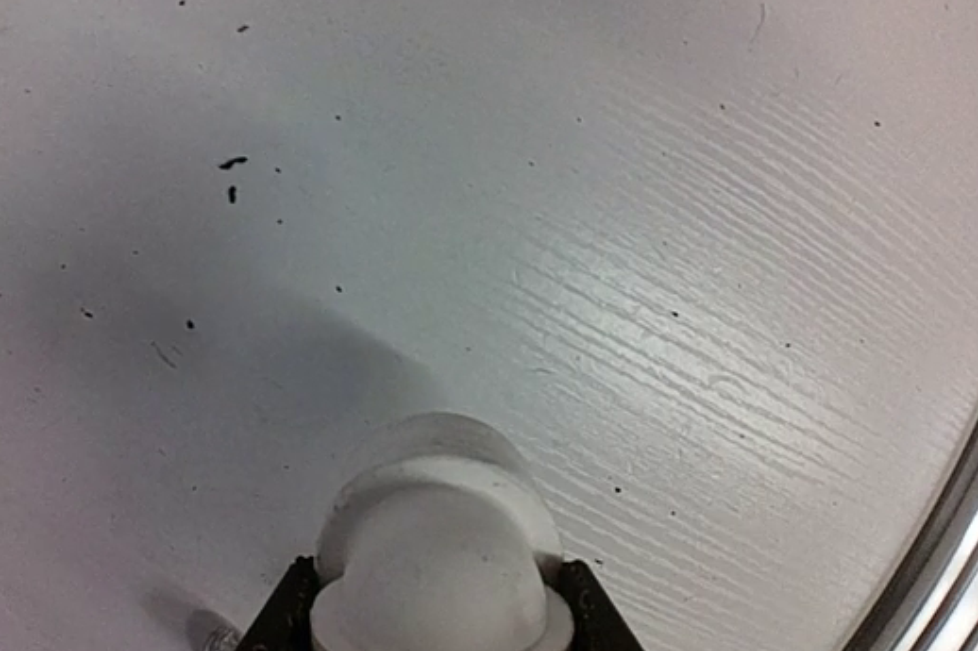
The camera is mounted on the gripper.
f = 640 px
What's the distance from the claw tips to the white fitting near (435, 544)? 28 millimeters
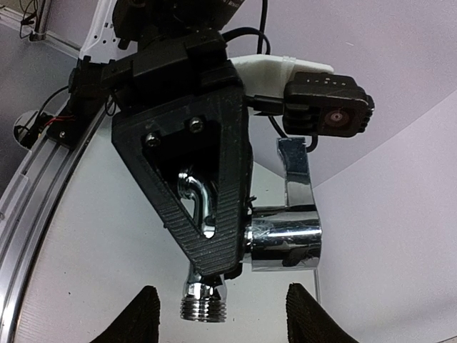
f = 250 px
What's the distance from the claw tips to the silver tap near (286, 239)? 34 millimeters
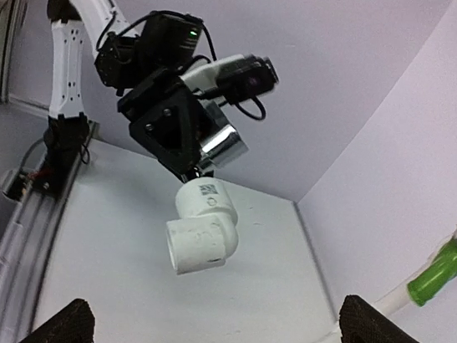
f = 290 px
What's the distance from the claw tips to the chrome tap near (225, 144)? 145 millimeters
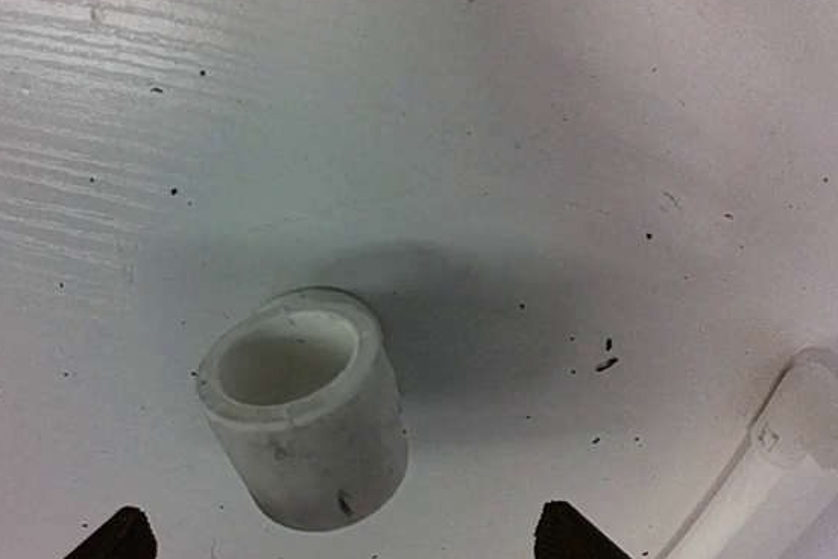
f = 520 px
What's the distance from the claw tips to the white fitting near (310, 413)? 36 millimeters
